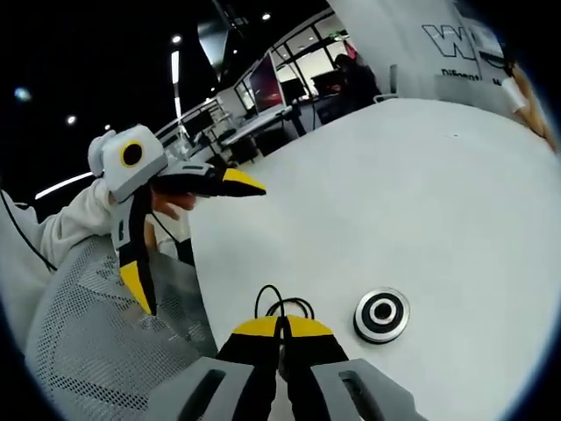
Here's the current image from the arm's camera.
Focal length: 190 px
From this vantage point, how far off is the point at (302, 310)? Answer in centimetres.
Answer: Approximately 15.4 cm
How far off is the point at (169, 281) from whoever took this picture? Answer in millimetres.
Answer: Approximately 222 mm
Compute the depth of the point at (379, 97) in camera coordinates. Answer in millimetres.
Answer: Approximately 1319 mm
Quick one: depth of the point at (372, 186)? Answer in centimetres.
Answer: Approximately 24.1 cm
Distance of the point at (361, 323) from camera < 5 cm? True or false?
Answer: False
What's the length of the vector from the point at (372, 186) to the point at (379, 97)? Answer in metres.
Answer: Approximately 1.783 m
